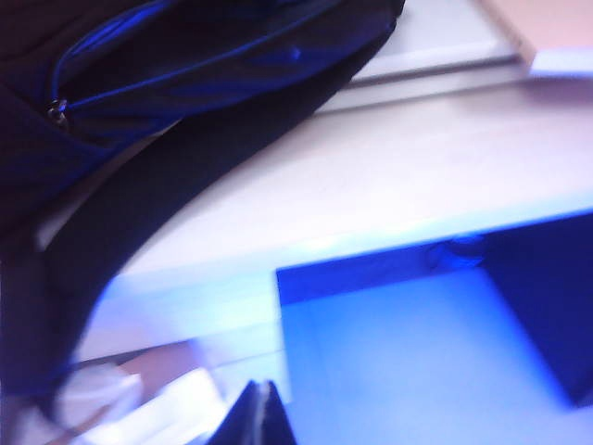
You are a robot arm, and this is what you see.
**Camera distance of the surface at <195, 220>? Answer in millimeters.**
Approximately 300 millimeters

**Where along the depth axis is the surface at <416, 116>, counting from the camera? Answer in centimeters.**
Approximately 40.4 centimeters

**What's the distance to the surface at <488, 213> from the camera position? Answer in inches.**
Approximately 12.5 inches

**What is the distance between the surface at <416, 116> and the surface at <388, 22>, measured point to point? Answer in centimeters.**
Approximately 9.5 centimeters

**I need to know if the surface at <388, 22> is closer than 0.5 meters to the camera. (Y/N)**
Y

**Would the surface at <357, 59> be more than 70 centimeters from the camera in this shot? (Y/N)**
N

